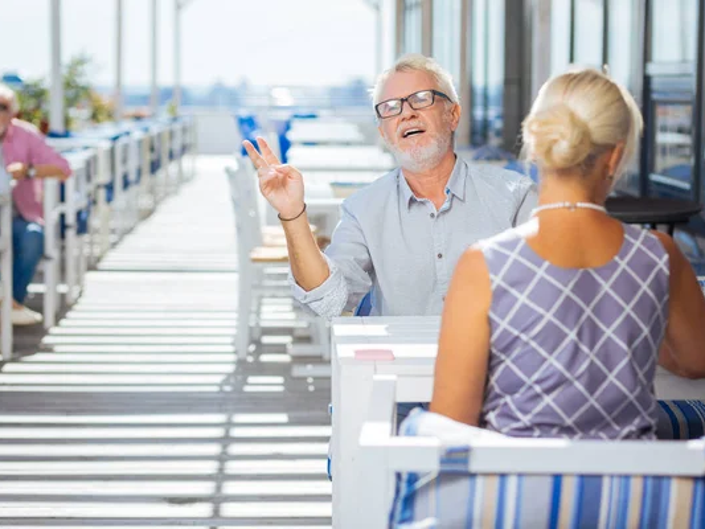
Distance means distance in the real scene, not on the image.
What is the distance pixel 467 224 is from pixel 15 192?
12.7 ft

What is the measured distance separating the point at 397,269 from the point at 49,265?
12.3ft

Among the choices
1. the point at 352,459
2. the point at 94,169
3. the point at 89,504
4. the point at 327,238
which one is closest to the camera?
the point at 352,459

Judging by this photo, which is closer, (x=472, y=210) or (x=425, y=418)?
(x=425, y=418)

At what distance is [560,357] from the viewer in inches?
59.0

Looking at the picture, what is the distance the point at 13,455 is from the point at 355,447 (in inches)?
84.7

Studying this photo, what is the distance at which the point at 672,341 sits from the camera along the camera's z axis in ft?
5.54

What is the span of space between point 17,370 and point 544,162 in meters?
3.65

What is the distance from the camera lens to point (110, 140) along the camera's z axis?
27.7 ft

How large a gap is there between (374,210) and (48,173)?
3686 millimetres

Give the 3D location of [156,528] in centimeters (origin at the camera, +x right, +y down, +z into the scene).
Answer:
(-46, 62, 303)

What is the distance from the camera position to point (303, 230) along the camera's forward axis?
2136 mm

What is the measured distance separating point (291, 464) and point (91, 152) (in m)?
3.75

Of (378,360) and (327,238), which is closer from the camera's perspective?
(378,360)

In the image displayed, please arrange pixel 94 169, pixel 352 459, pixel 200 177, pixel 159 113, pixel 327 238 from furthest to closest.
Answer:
pixel 159 113 > pixel 200 177 > pixel 94 169 > pixel 327 238 > pixel 352 459

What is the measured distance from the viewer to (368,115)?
12.1 metres

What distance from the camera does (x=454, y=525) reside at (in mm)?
1323

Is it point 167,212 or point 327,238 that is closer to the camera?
point 327,238

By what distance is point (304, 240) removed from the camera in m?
2.15

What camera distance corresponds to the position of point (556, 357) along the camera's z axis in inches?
59.0

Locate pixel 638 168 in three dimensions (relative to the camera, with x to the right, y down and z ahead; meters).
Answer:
(1.38, -0.46, 6.19)

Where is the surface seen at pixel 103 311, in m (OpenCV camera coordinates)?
(-1.20, 0.23, 6.21)

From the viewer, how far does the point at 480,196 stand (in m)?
2.44
